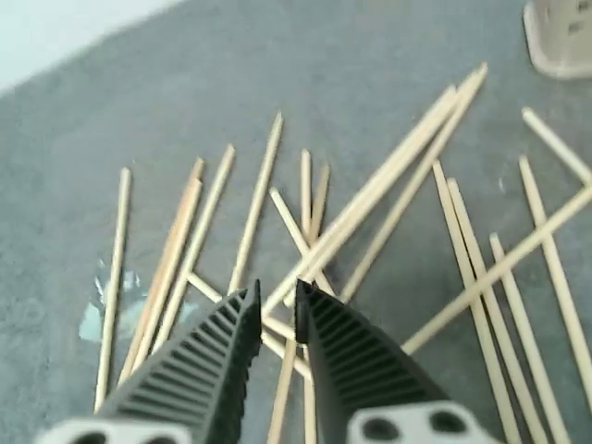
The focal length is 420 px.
Measured from the camera, point 83,252 is 30.0 centimeters away.
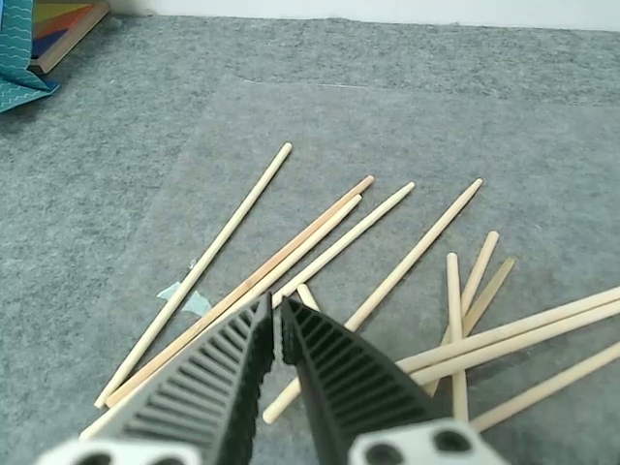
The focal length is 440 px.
Measured from the camera, point 469,368 is 20.4 centimeters away.
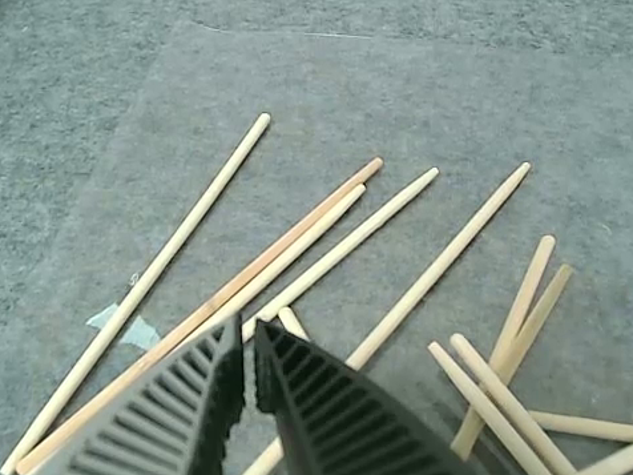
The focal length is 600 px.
Measured from the camera, point 390,449 is 8.9 centimeters away.
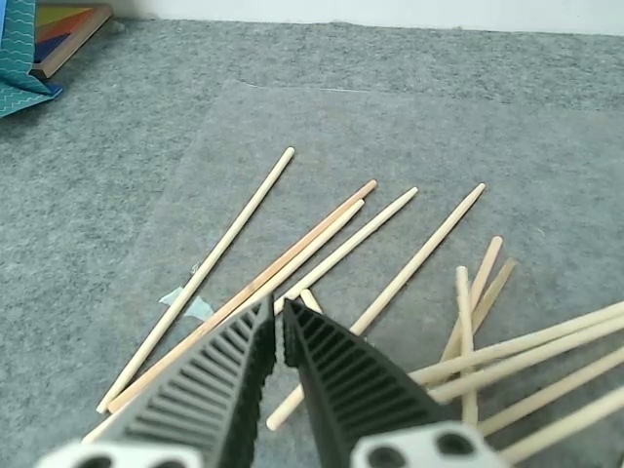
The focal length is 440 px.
Measured from the camera, point 444,298 is 22.8 centimeters away.
